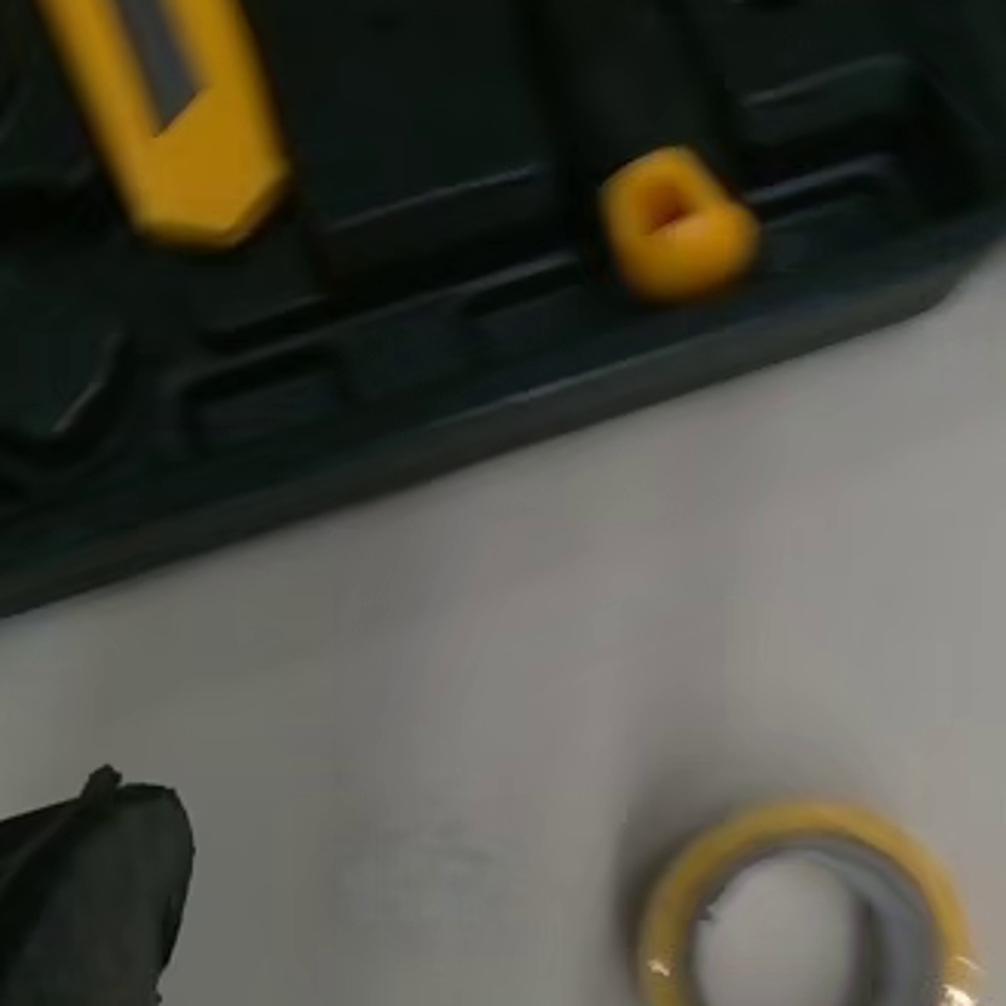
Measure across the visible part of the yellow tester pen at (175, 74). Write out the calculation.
Actual size: about 2.7 cm
Endpoints: (86, 110), (251, 44)
Apparent size = sqrt((251 - 86)^2 + (110 - 44)^2) = 178 px
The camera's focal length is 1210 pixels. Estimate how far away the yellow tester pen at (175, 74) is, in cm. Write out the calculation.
Depth = focal length * actual size / apparent size = 1210 * 2.7 / 178 = 18.4 cm
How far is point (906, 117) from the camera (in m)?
0.189
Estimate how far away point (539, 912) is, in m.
0.183
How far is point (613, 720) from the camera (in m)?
0.189
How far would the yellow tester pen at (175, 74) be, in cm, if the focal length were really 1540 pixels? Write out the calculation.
Depth = focal length * actual size / apparent size = 1540 * 2.7 / 178 = 23.4 cm
